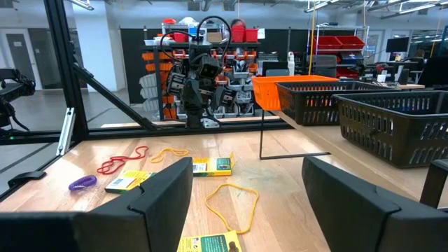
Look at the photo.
I need to know whether the orange tray at (264, 87) is less than 200 millimetres from the hand's fingertips. Reply YES or NO.
Answer: NO
